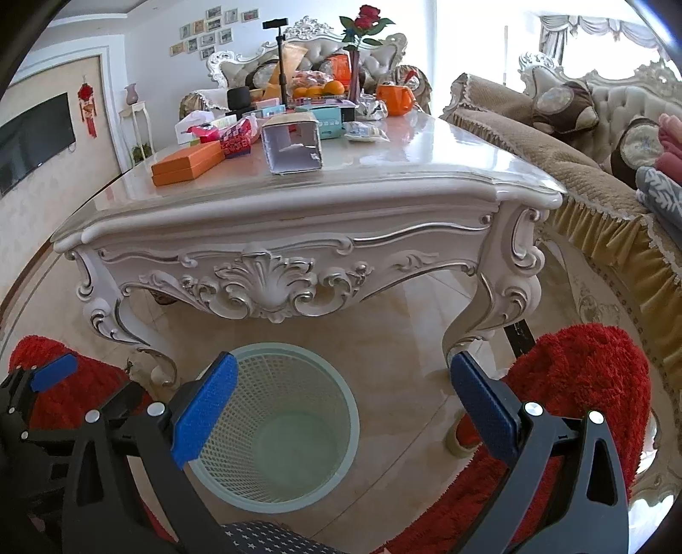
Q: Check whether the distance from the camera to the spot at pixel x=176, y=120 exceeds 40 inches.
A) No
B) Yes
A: B) Yes
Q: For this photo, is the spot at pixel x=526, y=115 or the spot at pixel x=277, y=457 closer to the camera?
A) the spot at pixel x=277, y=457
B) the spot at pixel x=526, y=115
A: A) the spot at pixel x=277, y=457
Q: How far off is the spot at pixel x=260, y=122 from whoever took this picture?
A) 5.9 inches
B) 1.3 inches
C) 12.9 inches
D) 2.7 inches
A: C) 12.9 inches
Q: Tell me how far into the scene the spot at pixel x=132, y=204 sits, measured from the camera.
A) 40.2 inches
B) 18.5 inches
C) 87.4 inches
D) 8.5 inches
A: D) 8.5 inches
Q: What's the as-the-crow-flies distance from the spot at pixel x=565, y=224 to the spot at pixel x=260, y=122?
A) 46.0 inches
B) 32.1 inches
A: B) 32.1 inches
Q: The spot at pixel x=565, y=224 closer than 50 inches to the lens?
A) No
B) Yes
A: B) Yes
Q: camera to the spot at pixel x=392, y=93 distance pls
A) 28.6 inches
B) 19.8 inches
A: B) 19.8 inches
